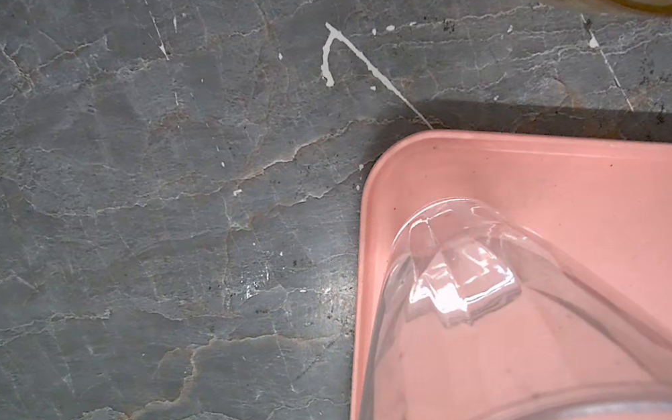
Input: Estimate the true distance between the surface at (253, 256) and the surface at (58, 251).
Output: 10.4 cm
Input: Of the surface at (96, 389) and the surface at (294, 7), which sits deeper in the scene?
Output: the surface at (96, 389)
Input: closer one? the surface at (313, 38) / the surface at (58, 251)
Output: the surface at (313, 38)
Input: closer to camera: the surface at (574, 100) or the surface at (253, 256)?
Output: the surface at (574, 100)
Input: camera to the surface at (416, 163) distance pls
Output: 20.9 cm
